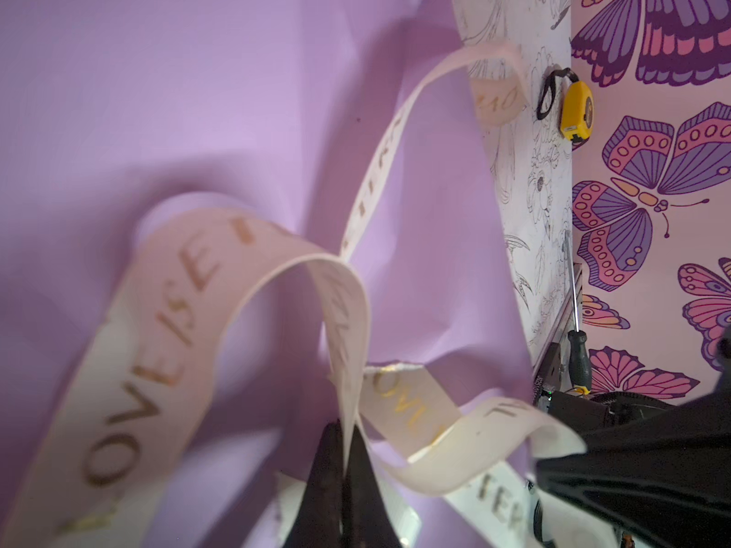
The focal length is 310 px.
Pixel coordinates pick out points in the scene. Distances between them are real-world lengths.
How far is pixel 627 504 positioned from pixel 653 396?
2.140 ft

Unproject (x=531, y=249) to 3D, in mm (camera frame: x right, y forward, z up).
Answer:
(180, 352, 26)

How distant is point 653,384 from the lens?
23.57 inches

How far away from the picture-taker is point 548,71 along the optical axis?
35.9 cm

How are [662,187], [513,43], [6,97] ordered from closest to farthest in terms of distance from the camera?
[6,97] < [513,43] < [662,187]

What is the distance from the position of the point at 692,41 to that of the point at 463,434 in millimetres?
572

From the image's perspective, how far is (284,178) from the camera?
0.07 m

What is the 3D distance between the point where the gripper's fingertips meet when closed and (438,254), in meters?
0.07

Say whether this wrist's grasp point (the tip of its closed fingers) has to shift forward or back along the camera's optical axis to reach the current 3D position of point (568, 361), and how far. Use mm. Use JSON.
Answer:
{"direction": "forward", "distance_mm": 424}

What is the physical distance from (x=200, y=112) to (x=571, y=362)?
1.955 feet

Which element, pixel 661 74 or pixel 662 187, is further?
pixel 662 187

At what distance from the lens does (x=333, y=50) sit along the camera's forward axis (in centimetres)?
8.2

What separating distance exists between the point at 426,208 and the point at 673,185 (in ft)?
1.85

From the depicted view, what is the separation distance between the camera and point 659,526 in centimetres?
12.3

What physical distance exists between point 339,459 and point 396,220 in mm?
67

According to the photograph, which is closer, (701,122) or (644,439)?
(644,439)

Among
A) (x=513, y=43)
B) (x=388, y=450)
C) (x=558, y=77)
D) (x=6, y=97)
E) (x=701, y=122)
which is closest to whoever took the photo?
(x=6, y=97)

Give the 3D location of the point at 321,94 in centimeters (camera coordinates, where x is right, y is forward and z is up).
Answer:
(-1.2, 8.0, 4.4)

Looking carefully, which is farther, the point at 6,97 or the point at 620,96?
the point at 620,96

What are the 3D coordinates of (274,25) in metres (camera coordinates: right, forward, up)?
(-0.022, 0.071, 0.055)

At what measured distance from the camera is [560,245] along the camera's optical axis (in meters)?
0.46

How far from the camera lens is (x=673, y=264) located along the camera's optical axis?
1.671ft

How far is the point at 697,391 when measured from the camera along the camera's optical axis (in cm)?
56.2

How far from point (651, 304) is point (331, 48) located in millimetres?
675

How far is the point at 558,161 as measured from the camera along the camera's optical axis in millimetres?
419

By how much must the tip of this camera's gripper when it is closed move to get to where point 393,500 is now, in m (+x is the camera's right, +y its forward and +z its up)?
(0.017, 0.003, -0.017)

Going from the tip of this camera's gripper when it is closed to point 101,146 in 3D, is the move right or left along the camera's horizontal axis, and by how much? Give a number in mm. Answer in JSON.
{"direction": "left", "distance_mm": 38}
